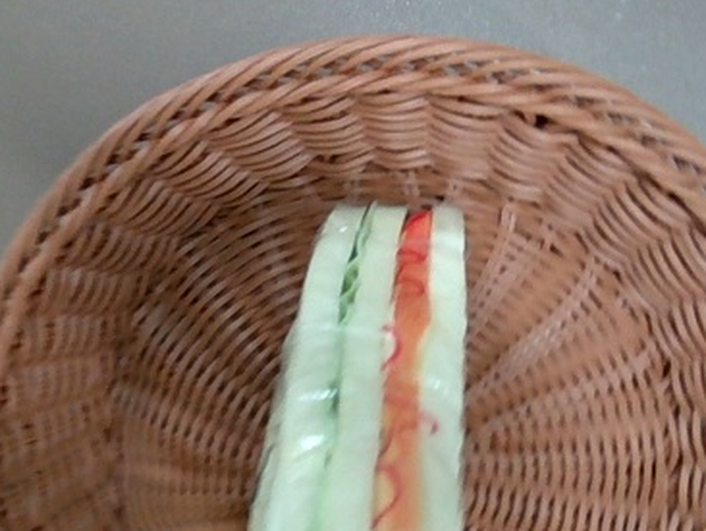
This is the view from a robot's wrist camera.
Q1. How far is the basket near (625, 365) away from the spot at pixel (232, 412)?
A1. 146 mm.

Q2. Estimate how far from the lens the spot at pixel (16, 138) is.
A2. 293 mm.

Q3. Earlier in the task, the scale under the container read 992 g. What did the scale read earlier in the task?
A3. The scale read 992 g.

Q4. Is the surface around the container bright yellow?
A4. No, it's grey.

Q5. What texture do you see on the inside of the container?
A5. It has a woven wicker texture made of thin interlaced strands.

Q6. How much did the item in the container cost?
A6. Can't tell from the photo.

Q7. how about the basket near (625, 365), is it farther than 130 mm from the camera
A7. Yep.

